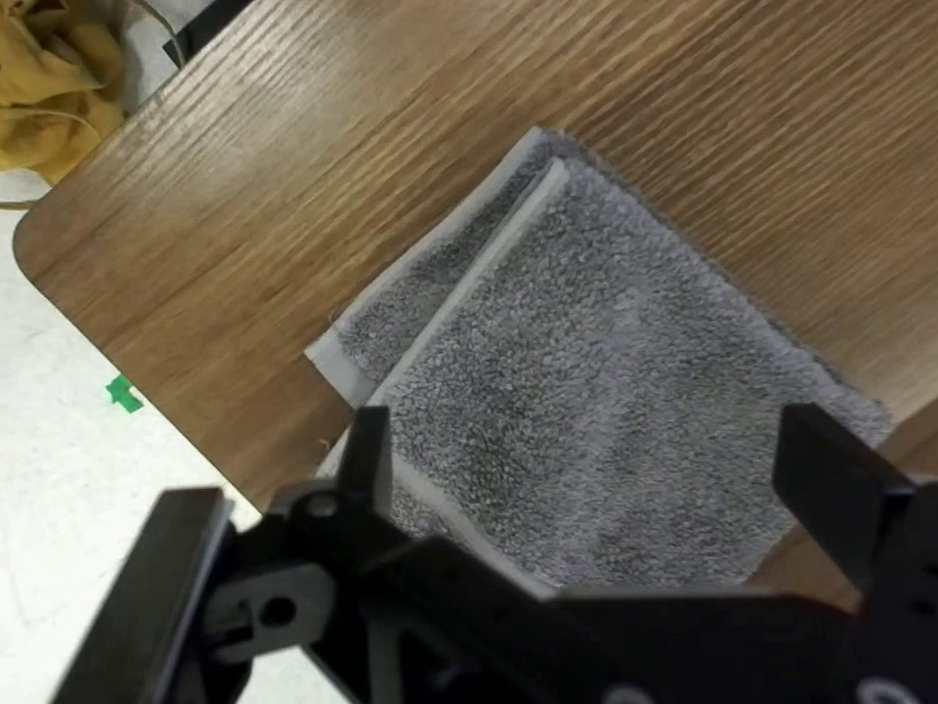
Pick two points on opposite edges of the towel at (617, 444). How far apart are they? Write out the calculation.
Real span ≈ 17.1 cm
Edges: (399, 258), (759, 565)
Span in the image = √((759 - 399)² + (565 - 258)²) = 473 px
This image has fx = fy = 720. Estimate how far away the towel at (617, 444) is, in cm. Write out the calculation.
Distance from the camera = focal length × real span / span in the image = 720 × 17.1 / 473 = 26.0 cm
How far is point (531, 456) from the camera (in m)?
0.248
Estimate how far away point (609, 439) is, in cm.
24.7
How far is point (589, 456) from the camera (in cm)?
24.8
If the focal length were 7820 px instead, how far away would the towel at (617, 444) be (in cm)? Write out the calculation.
Distance from the camera = focal length × real span / span in the image = 7820 × 17.1 / 473 = 282.7 cm
